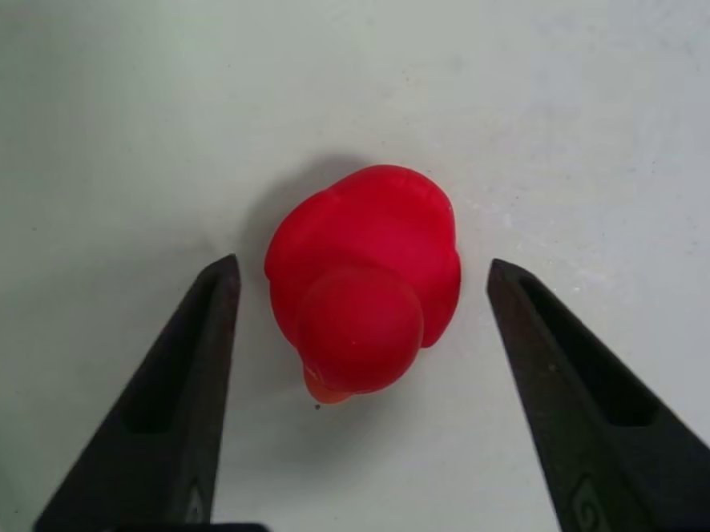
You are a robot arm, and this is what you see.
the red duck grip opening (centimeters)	4.5
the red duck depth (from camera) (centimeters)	10.2
